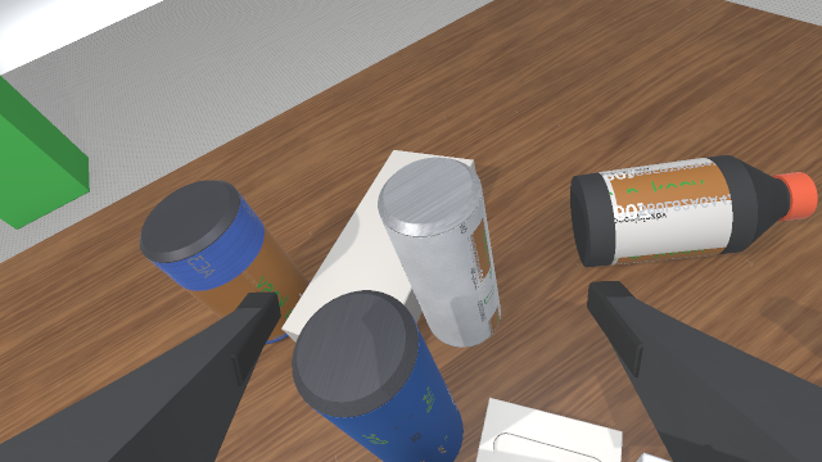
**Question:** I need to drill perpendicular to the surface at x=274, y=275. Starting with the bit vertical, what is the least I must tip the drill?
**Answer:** 90 deg

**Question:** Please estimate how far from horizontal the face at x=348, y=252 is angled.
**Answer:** 0 deg

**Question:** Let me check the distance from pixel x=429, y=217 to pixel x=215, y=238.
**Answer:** 0.132 m

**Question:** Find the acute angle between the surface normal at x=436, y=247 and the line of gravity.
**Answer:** 90 deg

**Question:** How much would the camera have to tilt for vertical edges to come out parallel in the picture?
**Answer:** 49 deg

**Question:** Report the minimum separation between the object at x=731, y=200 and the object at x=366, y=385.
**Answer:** 0.125 m

